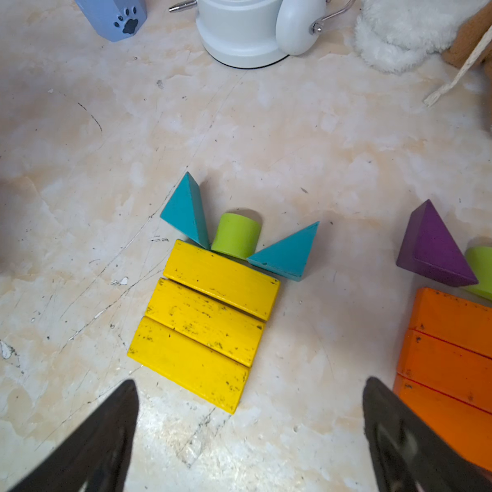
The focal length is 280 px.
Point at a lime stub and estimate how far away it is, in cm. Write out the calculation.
Location: (235, 237)
Edge pixels: (217, 229), (257, 242)
Span in pixels = sqrt((257 - 217)**2 + (242 - 229)**2) = 42 px
True span ~ 3.3 cm
Depth = focal length * true span / span in pixels = 280 * 3.3 / 42 = 22.0 cm
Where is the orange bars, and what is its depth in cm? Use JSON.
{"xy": [485, 367], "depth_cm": 17.5}
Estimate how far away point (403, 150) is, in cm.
22.8
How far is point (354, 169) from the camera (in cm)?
23.1
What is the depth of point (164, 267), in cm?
23.5
